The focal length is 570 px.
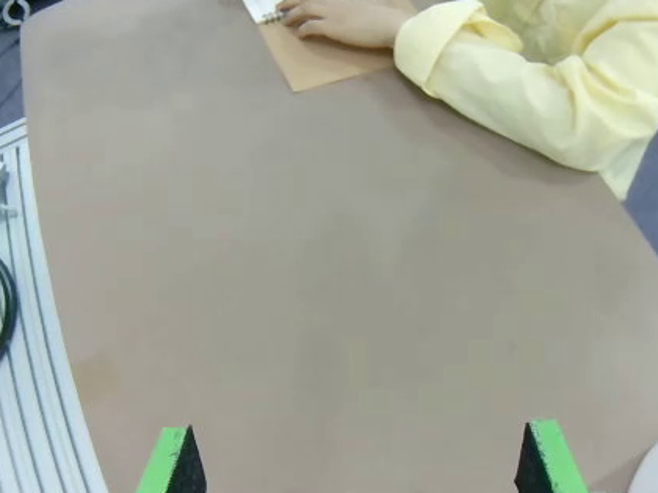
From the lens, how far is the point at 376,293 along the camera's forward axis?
20.70 inches

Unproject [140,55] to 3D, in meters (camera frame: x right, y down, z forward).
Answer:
(-0.246, -0.248, 0.685)

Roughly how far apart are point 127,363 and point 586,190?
19.98 inches

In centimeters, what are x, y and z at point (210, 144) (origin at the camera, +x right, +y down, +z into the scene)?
(-13.0, -11.2, 61.1)

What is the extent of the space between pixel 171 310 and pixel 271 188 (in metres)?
0.161

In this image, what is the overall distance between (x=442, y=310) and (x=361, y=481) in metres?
0.173

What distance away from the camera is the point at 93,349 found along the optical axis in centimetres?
50.0

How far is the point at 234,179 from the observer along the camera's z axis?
58.8 centimetres

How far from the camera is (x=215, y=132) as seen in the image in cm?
62.0

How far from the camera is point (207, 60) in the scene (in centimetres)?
67.6

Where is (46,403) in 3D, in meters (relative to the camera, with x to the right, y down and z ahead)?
(-0.342, 0.182, 0.609)

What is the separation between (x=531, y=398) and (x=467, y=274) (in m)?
0.133

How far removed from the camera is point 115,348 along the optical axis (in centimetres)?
50.1

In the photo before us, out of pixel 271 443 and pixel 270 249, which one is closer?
pixel 271 443

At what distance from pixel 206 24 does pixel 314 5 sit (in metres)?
0.151

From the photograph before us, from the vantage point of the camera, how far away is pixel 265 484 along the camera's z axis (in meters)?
0.443

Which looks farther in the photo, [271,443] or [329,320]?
[329,320]

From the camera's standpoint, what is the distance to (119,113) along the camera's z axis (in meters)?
0.637

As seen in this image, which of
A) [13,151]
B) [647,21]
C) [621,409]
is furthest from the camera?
[13,151]

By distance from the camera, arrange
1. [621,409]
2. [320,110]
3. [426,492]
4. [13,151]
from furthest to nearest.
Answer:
[13,151], [320,110], [621,409], [426,492]

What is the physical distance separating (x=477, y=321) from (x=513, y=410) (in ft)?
0.295

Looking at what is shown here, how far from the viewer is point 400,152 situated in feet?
1.980

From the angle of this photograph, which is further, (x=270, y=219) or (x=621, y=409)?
(x=270, y=219)
